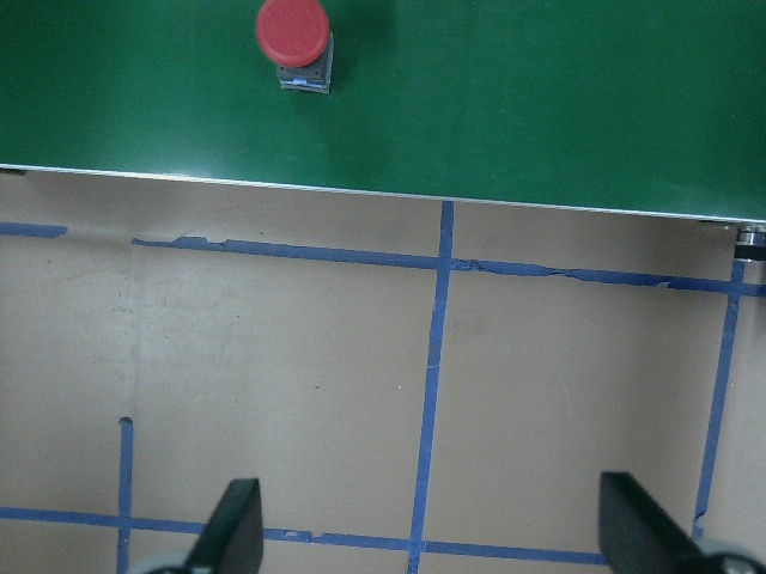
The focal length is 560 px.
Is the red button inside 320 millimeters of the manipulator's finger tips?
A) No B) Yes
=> B)
